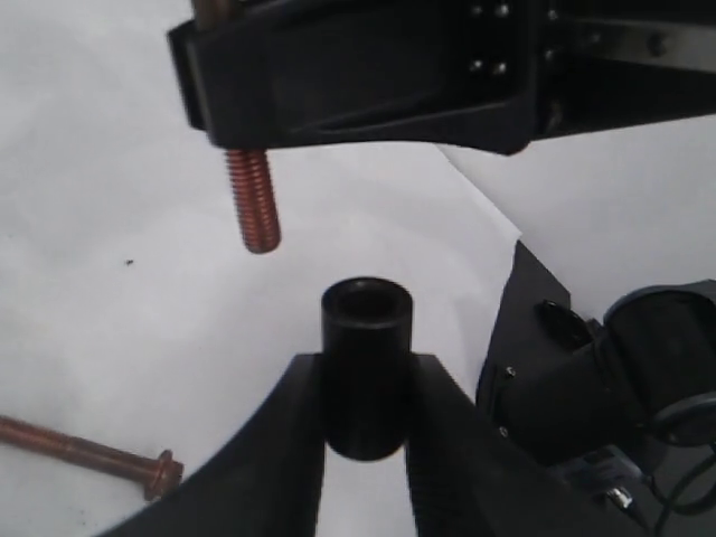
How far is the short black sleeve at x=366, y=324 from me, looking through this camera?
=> 9.6cm
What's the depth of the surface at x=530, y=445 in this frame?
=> 38.3cm
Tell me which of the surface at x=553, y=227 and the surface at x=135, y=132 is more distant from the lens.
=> the surface at x=553, y=227
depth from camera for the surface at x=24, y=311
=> 23.2cm
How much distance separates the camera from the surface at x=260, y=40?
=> 10.6cm
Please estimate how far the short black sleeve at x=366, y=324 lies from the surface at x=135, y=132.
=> 28.4cm
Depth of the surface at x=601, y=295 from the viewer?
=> 65.4cm
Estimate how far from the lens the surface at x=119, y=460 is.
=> 21.6cm
